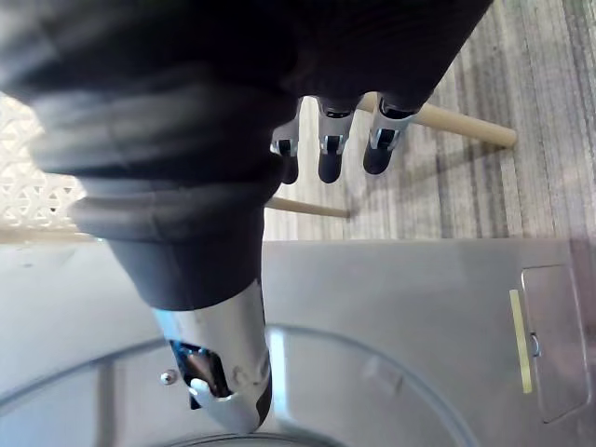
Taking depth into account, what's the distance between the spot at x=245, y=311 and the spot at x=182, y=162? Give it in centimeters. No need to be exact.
It comes to 4 cm.
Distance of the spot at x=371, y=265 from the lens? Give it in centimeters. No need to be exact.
It's 23 cm away.
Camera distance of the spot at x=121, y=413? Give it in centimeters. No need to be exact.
15 cm or so.
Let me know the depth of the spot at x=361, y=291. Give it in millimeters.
220 mm.
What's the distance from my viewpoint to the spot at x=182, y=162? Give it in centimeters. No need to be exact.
Somewhere near 5 cm.
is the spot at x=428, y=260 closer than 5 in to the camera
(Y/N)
N
